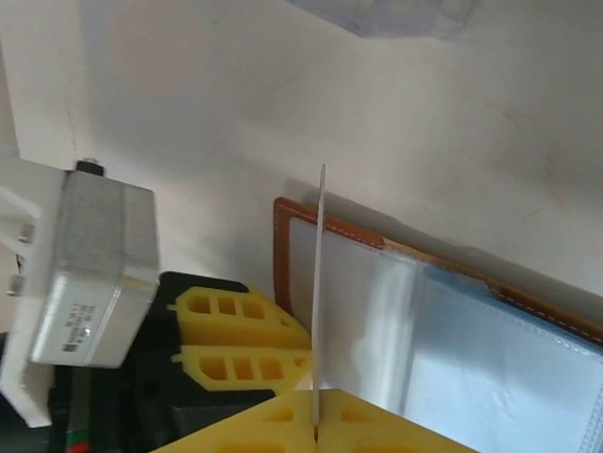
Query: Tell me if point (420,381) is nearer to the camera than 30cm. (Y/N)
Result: Y.
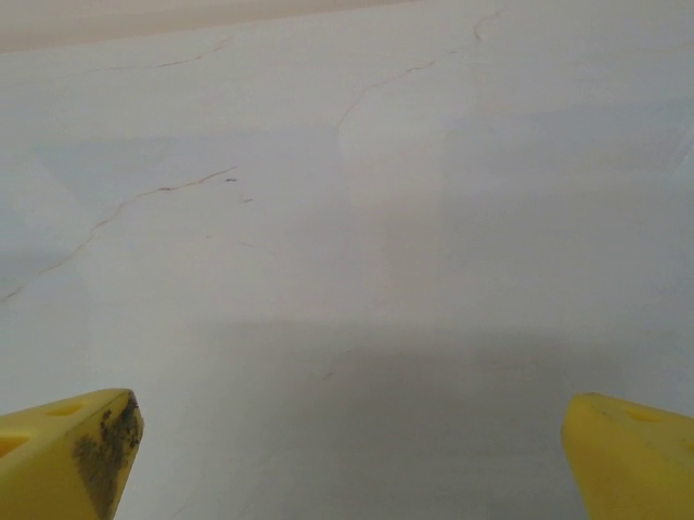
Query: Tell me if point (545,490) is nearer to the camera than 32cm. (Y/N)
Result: Y.
